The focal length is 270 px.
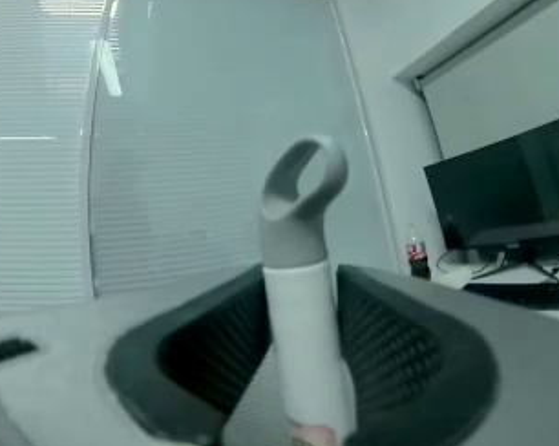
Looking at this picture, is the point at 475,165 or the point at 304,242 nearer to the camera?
the point at 304,242

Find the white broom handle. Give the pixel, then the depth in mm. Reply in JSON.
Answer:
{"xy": [298, 278], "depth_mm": 94}

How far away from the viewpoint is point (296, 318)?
0.322 ft

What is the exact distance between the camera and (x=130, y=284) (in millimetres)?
865

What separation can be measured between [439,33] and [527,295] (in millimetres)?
1107

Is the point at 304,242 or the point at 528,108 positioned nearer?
the point at 304,242

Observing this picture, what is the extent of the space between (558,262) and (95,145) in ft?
5.13

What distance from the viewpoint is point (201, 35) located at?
949mm

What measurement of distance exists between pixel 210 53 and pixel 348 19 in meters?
0.82

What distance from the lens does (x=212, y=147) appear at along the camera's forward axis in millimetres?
965

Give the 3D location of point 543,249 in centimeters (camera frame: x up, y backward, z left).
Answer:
(-15.7, -72.3, -86.8)

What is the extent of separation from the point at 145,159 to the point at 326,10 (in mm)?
1197

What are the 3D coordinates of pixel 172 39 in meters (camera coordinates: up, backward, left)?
(0.698, -0.910, 0.454)

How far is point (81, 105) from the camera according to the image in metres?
0.81

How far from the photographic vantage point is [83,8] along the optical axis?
0.78 metres

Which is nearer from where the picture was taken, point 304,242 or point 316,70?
point 304,242

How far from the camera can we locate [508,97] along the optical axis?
0.84m

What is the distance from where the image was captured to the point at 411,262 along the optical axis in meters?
1.06
